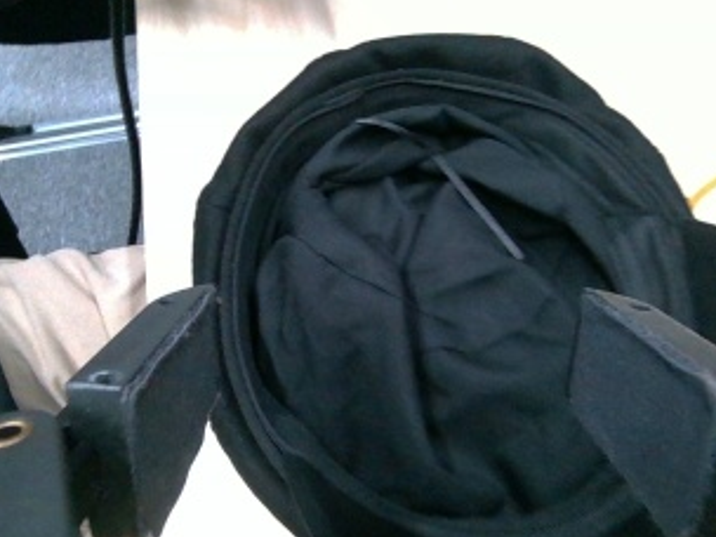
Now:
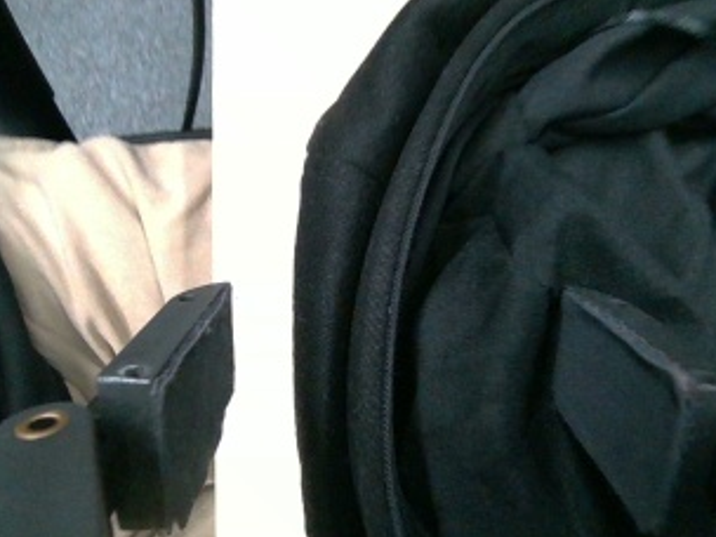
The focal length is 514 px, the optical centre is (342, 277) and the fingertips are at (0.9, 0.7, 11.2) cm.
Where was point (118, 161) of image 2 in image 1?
[77, 262]
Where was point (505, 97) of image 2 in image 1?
[298, 169]
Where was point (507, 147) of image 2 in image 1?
[299, 190]
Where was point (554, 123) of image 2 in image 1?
[325, 176]
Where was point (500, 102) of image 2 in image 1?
[297, 171]
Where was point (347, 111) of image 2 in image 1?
[215, 182]
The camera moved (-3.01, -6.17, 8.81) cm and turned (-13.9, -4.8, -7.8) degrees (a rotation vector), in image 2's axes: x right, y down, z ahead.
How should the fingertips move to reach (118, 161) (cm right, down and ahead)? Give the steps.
In image 1: (77, 262)
Lens distortion: small
Corrected for the turn = (77, 262) rotated by (13.9, 4.8, 7.8) degrees = (132, 103)
Shift in y = 103 - 161 = -58 px
Pixels from centre = 103 - 277 = -174 px
Depth = (focal length · move down - pixels from centre · move ahead) / shift = (514 · (-6.17) - (-174) · 8.81) / (-58) = (-3171.38 - (-1532.94)) / (-58) = -1638.44 / (-58) = 28.2 cm
Right of the camera = (x - centre x) · depth / focal length = (118 - 342) · 28.2 / 514 = -12.3 cm
Down from the camera = (y - centre y) · depth / focal length = (161 - 277) · 28.2 / 514 = -6.4 cm
From the fingertips = (right, down, depth) - fingertips = (-12.3, -6.4, 28.2) - (0.9, 0.7, 11.2) = (-13.2, -7.1, 17.0) cm
Is that point where the fingertips would close? no
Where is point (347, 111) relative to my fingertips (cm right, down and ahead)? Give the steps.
In image 1: (215, 182)
Lens distortion: small
Corrected for the turn = (215, 182) rotated by (13.9, 4.8, 7.8) degrees = (275, 32)
Shift in y = 32 - 111 = -79 px
Pixels from centre = 32 - 277 = -245 px
Depth = (focal length · move down - pixels from centre · move ahead) / shift = (514 · (-6.17) - (-245) · 8.81) / (-79) = (-3171.38 - (-2158.45)) / (-79) = -1012.93 / (-79) = 12.8 cm
Right of the camera = (x - centre x) · depth / focal length = (347 - 342) · 12.8 / 514 = 0.1 cm
Down from the camera = (y - centre y) · depth / focal length = (111 - 277) · 12.8 / 514 = -4.1 cm
From the fingertips = (right, down, depth) - fingertips = (0.1, -4.1, 12.8) - (0.9, 0.7, 11.2) = (-0.8, -4.8, 1.6) cm
Is that point where the fingertips would close? no
